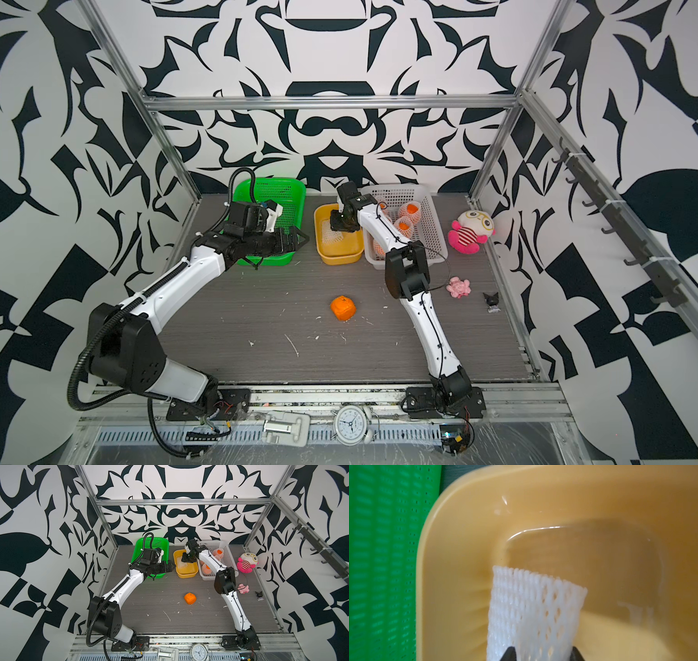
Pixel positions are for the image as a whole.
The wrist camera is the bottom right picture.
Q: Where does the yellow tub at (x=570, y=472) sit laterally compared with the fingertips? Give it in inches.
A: Right: 0.4 in
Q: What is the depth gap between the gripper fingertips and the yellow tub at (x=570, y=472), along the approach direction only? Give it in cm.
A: Roughly 1.6 cm
